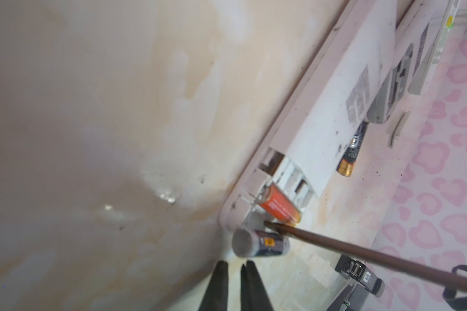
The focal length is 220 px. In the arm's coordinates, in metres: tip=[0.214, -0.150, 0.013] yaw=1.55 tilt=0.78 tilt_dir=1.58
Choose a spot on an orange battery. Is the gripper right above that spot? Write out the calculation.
Orange battery: at (274, 202)
Where the gripper would land: (218, 261)
Gap right in the picture ≈ 0.018 m
Gap up in the picture ≈ 0.029 m
Picture right, in the arm's axes = (cos(yaw), sin(yaw)) = (cos(1.55), sin(1.55)) = (0.021, 1.000)
Picture up, in the arm's axes = (-sin(yaw), cos(yaw)) = (-1.000, 0.021)
Move = gap right · picture right + gap up · picture up = 0.018 · (0.021, 1.000) + 0.029 · (-1.000, 0.021) = (-0.029, 0.019) m
Goal = tip + move = (0.214, -0.150) + (-0.029, 0.019) = (0.185, -0.131) m
Length of the move = √((-0.029)² + 0.019²) = 0.035 m
Lined up (within 0.02 m)? 0.035 ≥ 0.02, so no
